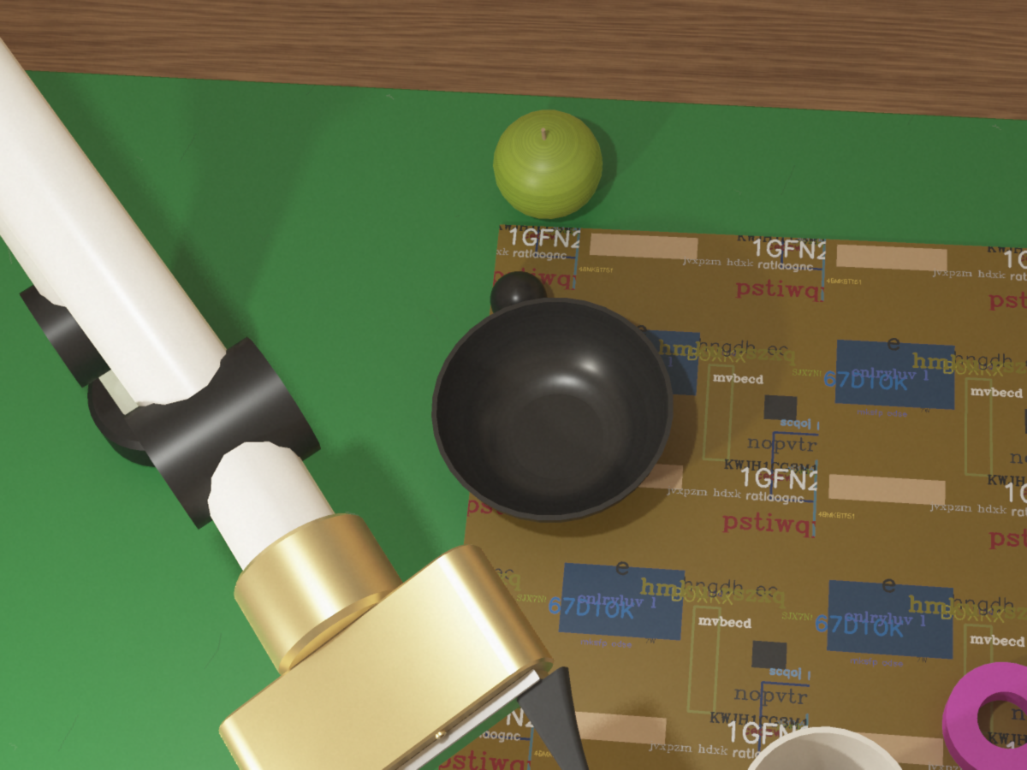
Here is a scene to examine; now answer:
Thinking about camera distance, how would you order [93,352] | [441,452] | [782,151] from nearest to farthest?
[93,352]
[441,452]
[782,151]

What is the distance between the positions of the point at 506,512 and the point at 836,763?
23.3 cm

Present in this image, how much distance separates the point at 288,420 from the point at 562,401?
332 millimetres

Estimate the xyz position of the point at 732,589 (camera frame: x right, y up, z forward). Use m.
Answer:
(0.127, -0.119, 1.126)

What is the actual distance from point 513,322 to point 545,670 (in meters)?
0.368

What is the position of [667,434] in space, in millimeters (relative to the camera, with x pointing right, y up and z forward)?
(89, -28, 1114)

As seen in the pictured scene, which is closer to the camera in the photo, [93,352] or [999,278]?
[93,352]

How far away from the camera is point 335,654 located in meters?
0.837

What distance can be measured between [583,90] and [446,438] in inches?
38.05

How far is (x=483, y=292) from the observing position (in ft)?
4.003

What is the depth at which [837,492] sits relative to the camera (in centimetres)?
114.4

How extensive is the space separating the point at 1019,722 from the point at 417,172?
1.666 ft

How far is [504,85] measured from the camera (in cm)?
204.6

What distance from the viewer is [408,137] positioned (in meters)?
1.271

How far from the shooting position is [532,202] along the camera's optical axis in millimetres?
1194

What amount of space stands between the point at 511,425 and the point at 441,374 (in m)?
0.061

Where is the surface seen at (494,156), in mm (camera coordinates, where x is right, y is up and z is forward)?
(-12, 143, 1213)

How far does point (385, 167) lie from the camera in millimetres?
1263

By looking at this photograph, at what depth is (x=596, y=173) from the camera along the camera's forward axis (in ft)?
3.936

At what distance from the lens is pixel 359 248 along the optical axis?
1240 mm

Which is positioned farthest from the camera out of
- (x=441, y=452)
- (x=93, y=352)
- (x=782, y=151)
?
(x=782, y=151)
